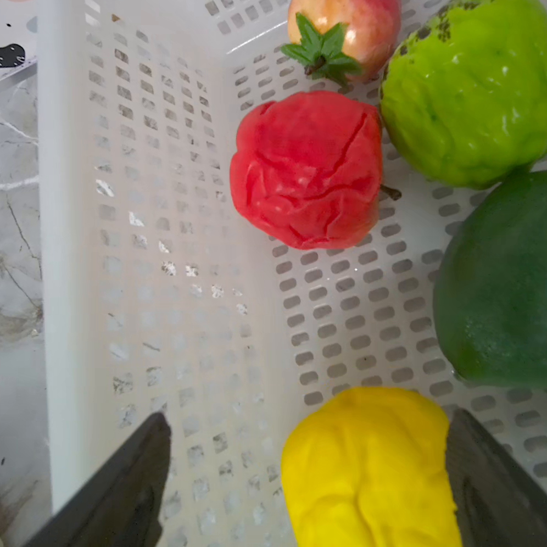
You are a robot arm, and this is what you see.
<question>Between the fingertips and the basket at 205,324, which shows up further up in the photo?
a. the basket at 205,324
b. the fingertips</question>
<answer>a</answer>
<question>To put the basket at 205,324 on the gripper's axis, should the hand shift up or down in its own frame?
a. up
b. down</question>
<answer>b</answer>
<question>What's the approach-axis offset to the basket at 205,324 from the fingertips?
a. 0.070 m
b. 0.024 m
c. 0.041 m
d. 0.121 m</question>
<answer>a</answer>
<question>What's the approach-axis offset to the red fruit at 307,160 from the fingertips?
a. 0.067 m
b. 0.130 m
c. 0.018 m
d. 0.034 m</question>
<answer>a</answer>
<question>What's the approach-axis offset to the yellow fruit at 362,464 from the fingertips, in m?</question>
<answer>0.013 m.</answer>
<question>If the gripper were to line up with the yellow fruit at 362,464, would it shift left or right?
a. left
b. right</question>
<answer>b</answer>
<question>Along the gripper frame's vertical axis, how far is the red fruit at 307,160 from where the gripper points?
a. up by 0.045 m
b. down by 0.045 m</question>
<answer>a</answer>
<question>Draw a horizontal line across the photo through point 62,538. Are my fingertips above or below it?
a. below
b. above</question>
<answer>b</answer>
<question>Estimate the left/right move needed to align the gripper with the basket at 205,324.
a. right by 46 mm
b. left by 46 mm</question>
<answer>b</answer>
